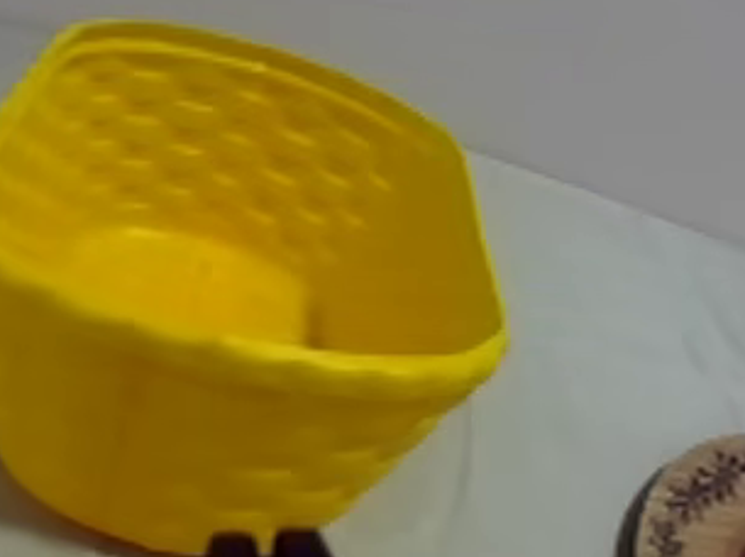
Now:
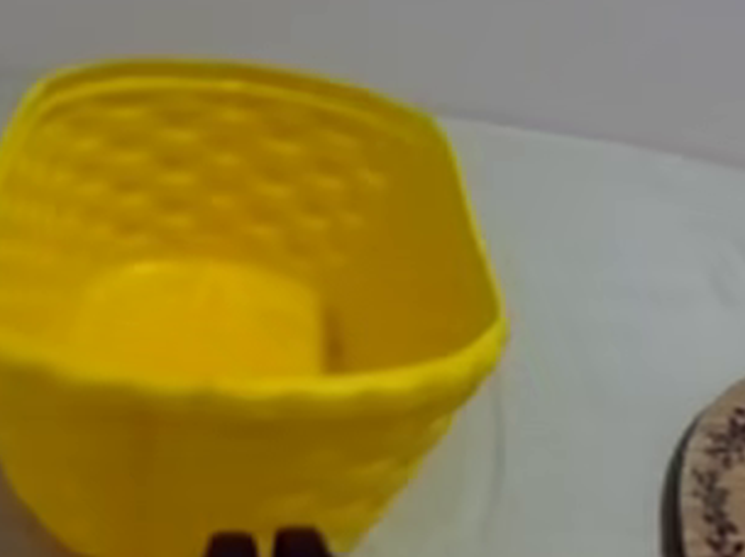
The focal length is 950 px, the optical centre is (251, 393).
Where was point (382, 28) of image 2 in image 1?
[402, 46]
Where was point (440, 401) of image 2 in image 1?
[436, 399]
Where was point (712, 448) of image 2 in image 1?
[672, 501]
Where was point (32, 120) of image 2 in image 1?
[59, 63]
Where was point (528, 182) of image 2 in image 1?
[520, 221]
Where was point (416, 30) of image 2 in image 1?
[435, 55]
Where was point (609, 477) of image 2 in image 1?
[567, 513]
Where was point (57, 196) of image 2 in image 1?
[67, 143]
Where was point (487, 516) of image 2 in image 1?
[445, 530]
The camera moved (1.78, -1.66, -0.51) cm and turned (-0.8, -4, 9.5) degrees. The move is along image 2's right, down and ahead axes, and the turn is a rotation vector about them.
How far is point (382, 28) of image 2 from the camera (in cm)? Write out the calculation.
Same point in image 1: (402, 46)
Lens distortion: too large to triangulate
Estimated depth ≈ 68.1 cm
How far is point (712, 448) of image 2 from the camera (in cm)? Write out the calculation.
Same point in image 1: (672, 501)
Lens distortion: too large to triangulate
Estimated depth ≈ 41.9 cm
